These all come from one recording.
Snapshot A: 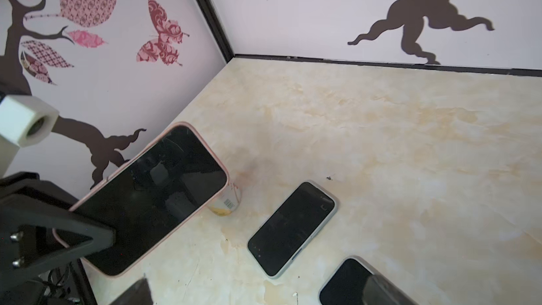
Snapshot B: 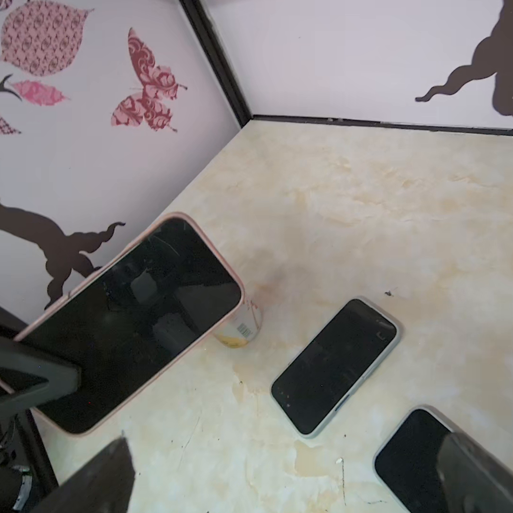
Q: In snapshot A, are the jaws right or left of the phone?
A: right
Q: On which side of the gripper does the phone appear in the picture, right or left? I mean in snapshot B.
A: left
